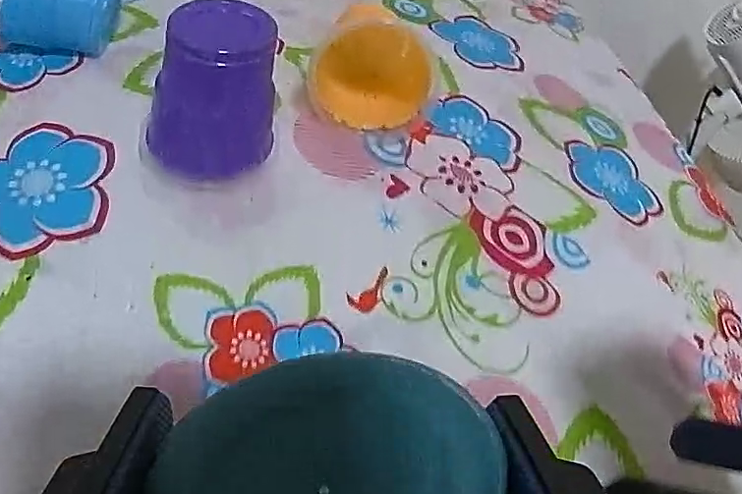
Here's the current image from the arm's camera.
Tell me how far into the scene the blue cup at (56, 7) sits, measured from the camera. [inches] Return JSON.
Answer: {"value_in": 13.0}
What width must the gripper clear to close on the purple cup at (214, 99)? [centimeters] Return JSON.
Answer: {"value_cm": 5.9}
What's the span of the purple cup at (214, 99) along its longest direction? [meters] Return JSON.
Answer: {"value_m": 0.092}
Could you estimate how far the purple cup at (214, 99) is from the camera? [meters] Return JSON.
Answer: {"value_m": 0.274}
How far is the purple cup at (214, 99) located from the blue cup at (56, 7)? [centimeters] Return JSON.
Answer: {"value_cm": 15.1}
